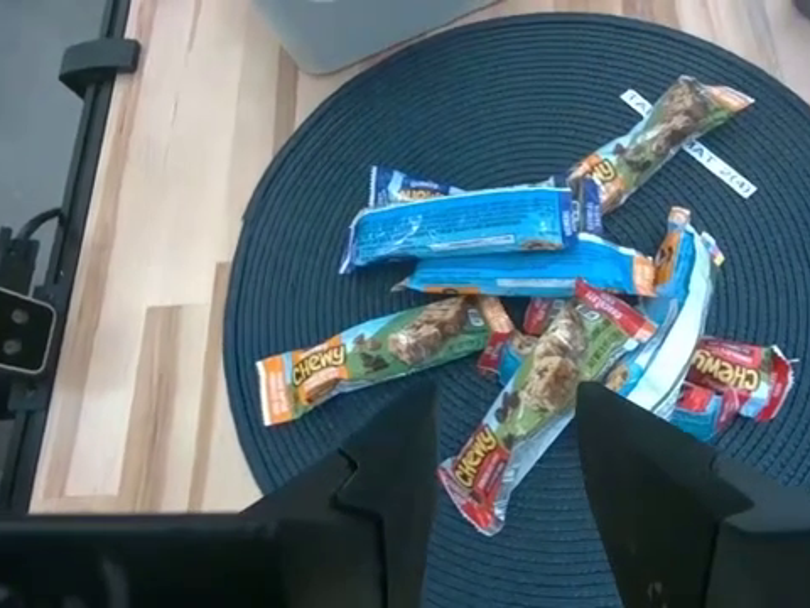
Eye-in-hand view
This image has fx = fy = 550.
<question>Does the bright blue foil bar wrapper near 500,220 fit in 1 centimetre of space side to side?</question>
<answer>No.</answer>
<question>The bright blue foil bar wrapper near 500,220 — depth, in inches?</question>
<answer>It's roughly 10.8 inches from the lens.</answer>
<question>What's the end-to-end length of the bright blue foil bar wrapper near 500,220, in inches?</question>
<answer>around 4.9 inches</answer>
